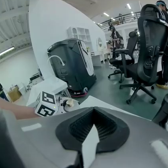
Input: Does the bottle at pixel (70, 104) appear closer to the camera than the dark machine at pixel (71, 67) in this picture?
Output: Yes.
Input: Distance from camera: which is greater, the spot at (54, 76) or the spot at (108, 74)?
Output: spot at (108, 74)
Input: Depth of the spot at (137, 78) from the viewer, in mm?
Output: 492
